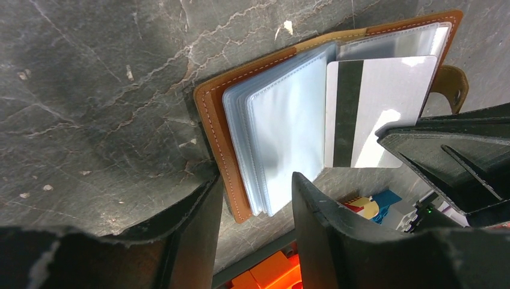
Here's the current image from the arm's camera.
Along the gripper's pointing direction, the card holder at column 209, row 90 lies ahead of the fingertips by 1.1 centimetres.
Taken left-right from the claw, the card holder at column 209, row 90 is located 2.0 centimetres to the left.
